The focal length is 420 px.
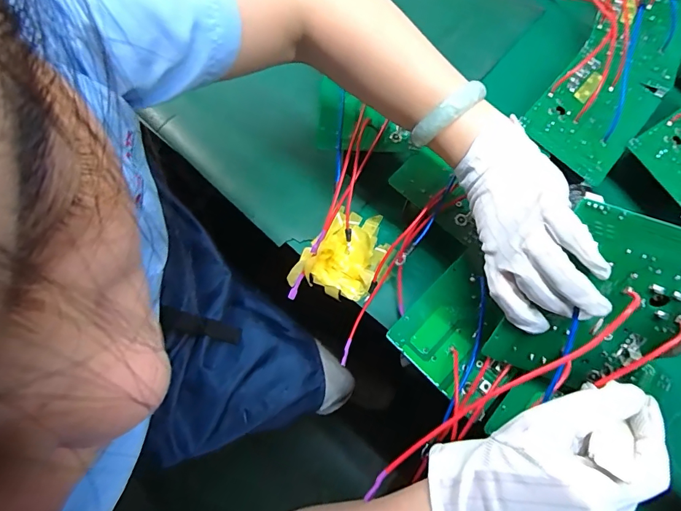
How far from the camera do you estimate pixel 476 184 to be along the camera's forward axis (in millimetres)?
339

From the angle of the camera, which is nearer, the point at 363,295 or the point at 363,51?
the point at 363,51

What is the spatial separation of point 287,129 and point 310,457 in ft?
2.75

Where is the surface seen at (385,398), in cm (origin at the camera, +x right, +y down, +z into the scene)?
(11.4, 36.1, 105.5)

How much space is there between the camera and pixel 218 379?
584mm

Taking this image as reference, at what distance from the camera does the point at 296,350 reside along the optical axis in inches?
25.45

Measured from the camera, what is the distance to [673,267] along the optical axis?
0.901 ft

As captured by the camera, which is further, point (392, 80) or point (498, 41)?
point (498, 41)

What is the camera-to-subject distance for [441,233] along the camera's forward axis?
477 millimetres

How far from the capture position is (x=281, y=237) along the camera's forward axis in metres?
0.48

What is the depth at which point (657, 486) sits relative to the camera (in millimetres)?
224

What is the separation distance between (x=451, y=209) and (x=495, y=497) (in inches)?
11.10

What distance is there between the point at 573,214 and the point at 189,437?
54.4 centimetres

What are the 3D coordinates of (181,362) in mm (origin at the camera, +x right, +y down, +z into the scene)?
(-214, 143, 563)

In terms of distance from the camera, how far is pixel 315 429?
3.601 ft

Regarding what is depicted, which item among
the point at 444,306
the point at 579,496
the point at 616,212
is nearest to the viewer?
the point at 579,496

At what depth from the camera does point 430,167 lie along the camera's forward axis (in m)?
0.46

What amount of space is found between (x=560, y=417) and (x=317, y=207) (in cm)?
33.2

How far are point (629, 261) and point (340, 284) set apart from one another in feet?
0.88

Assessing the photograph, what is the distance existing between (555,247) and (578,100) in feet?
0.98

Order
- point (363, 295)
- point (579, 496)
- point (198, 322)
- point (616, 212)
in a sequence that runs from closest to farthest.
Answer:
point (579, 496), point (616, 212), point (363, 295), point (198, 322)

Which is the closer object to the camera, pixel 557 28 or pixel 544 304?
pixel 544 304

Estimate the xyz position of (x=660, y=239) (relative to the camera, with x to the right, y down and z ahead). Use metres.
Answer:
(0.204, -0.010, 0.267)
